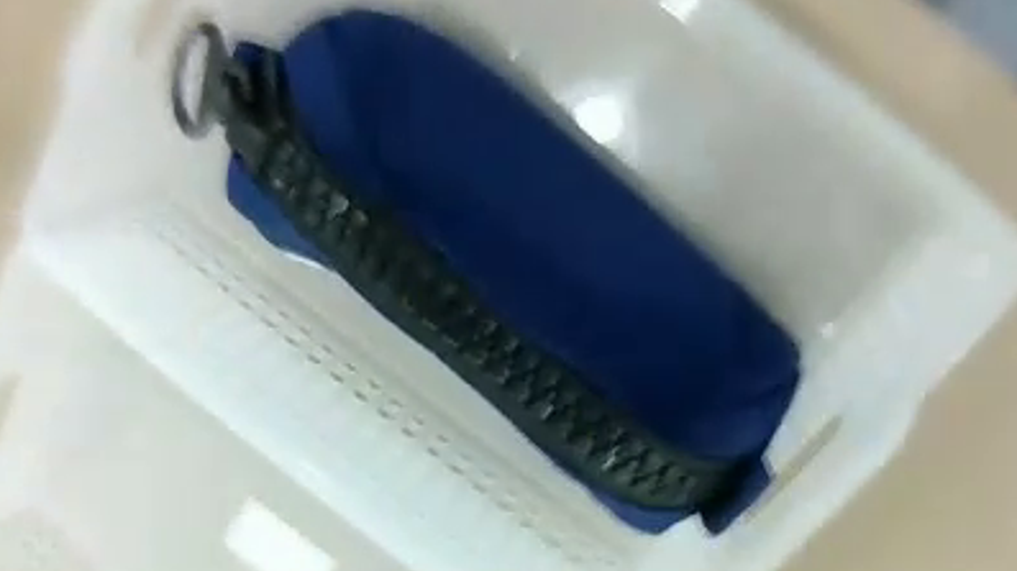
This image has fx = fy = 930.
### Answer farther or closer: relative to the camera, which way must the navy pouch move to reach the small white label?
farther

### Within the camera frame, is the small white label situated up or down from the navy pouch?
down

